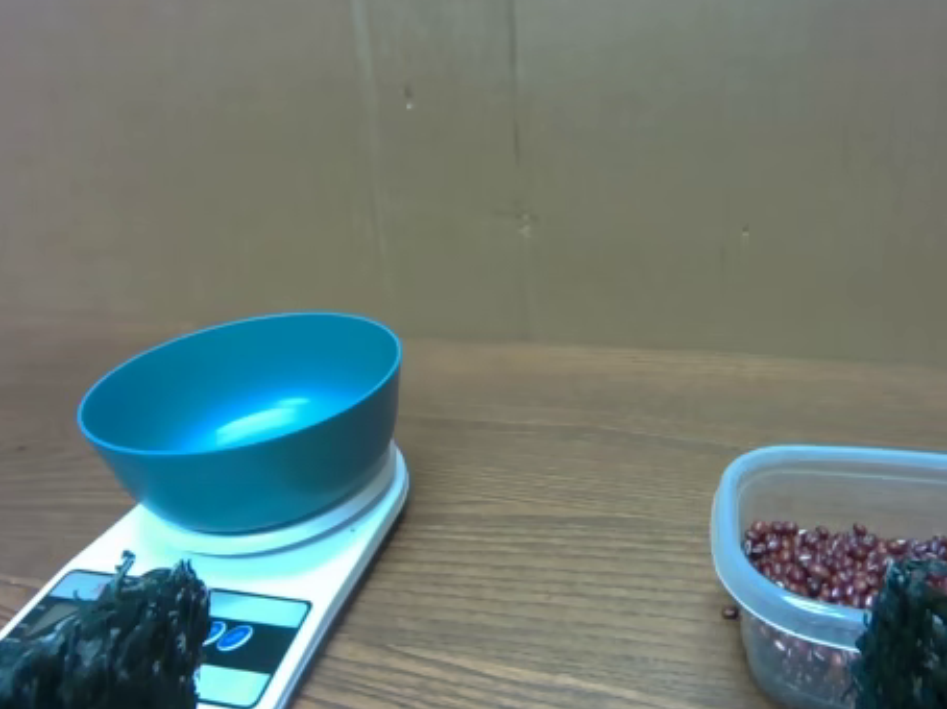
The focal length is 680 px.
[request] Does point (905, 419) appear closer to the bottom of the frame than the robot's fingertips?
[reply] No
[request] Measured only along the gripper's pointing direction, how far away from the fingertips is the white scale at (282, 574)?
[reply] 192 mm
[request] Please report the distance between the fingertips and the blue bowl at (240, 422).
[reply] 395 mm
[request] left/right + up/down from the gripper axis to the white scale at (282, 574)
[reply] Left by 132 mm, down by 169 mm
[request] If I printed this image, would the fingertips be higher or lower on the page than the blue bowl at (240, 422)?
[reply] Lower
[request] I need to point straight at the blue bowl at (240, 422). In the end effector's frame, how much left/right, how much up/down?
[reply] Left by 198 mm, down by 148 mm
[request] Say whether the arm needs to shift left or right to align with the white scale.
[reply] Left
